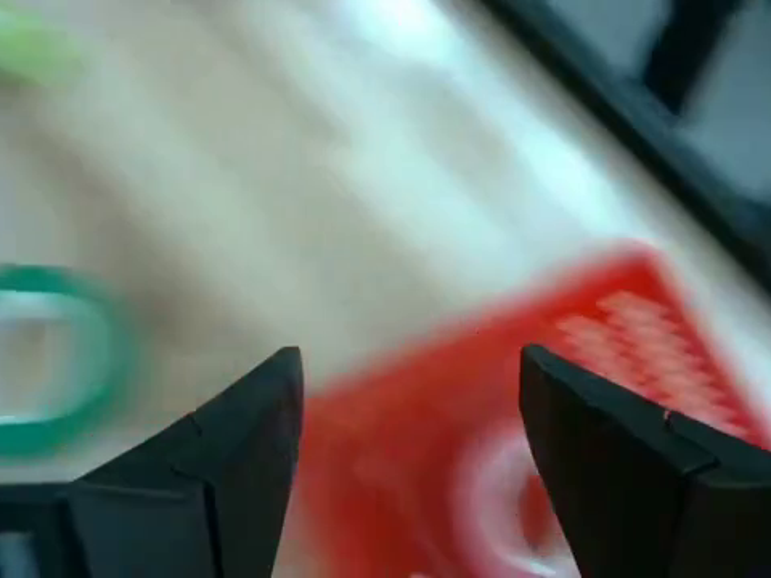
Which direction, left or right, aligns the end effector with the tape roll at pixel (10, 362)?
(A) left
(B) right
A
Would the hand remain short of the tape roll at pixel (10, 362) following a 3.5 centimeters forward move along its axis?
(A) No
(B) Yes
B
